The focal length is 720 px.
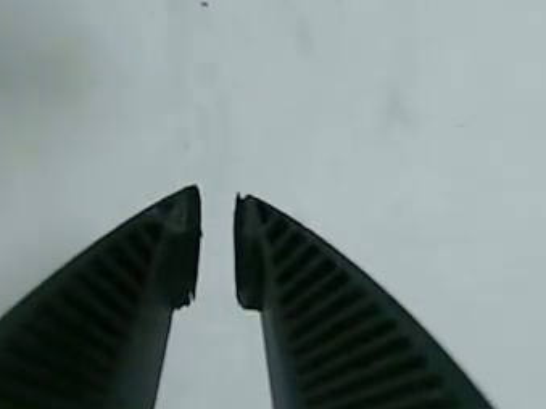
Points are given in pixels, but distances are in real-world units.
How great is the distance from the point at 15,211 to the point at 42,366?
7.8cm

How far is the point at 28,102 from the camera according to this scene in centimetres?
15.6

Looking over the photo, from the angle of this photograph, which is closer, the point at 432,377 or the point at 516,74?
the point at 432,377

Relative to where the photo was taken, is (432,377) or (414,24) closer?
(432,377)

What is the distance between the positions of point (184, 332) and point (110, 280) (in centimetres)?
7.4

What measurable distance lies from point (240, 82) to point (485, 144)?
0.209 ft

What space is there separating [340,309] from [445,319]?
0.096 meters

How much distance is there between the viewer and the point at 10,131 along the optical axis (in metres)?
0.157

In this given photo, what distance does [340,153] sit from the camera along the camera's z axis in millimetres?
174

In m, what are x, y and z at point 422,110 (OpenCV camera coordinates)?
(0.036, -0.023, 0.175)

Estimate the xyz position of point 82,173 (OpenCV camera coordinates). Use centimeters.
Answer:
(-4.3, -0.7, 16.4)

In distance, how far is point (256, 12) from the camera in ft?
0.523

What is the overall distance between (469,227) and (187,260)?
0.294 feet

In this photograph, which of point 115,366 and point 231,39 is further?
point 231,39

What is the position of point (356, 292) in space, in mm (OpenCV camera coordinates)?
(12, 13, 110)

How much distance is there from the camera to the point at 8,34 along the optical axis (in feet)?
0.493

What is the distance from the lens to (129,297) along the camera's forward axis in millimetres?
108

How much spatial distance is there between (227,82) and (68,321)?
0.078 meters

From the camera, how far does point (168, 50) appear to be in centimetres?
15.8

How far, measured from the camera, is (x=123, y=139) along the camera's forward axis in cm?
16.3

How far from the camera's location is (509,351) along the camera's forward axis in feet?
0.662
